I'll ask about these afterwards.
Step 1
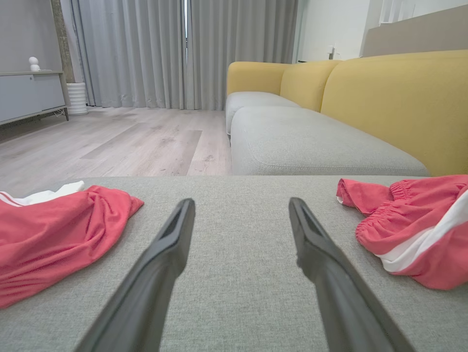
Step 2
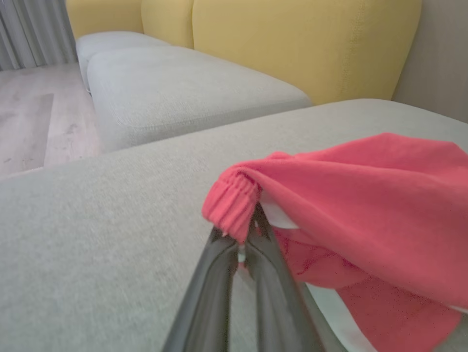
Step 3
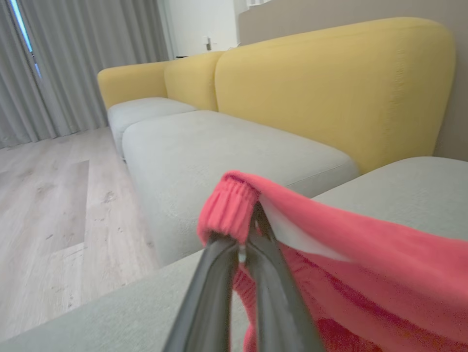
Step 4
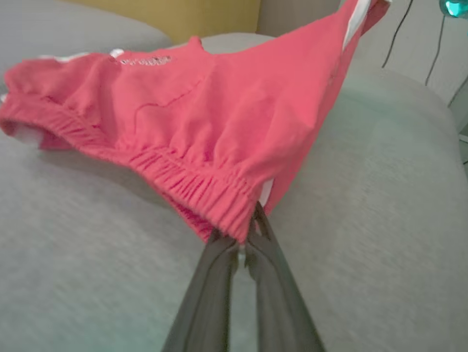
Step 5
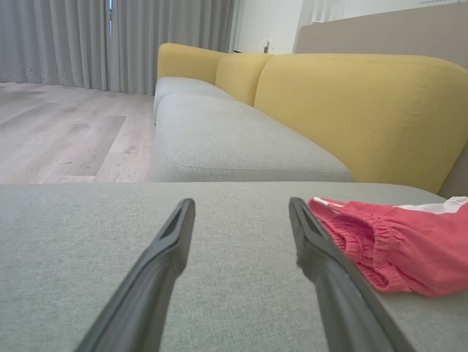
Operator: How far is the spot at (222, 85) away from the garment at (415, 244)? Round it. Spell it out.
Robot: Ninety-two inches.
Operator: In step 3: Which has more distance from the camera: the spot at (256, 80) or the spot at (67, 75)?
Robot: The spot at (67, 75).
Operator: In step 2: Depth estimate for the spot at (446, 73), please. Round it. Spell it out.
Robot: Twenty-seven inches.
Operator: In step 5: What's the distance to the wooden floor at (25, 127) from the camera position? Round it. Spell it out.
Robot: Sixty inches.
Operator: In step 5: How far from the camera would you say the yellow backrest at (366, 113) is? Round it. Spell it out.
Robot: Twenty-nine inches.
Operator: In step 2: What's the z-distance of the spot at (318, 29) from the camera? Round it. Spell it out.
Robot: Twenty-seven inches.
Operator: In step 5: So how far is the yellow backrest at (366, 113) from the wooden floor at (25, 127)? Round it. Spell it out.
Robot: Seventy-six inches.
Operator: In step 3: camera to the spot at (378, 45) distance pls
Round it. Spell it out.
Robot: Twenty-four inches.
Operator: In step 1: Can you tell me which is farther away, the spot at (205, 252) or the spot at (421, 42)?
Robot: The spot at (421, 42).
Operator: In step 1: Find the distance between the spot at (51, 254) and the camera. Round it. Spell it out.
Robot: Eight inches.
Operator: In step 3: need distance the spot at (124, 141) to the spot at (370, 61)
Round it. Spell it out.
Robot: Forty-three inches.
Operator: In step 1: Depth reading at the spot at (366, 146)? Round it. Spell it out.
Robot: Thirty inches.
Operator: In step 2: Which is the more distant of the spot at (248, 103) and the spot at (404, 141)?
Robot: The spot at (248, 103).
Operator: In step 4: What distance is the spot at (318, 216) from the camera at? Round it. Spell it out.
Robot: Six inches.
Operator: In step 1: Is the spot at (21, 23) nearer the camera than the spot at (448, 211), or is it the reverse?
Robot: The spot at (448, 211).
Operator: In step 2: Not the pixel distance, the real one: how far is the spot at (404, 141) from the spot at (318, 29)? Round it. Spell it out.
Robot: Twenty-six inches.
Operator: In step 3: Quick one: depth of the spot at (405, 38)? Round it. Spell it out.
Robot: Twenty-two inches.
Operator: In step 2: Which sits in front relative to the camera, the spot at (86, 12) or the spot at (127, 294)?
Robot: The spot at (127, 294).
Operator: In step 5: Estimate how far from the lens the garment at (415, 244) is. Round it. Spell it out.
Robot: Eight inches.
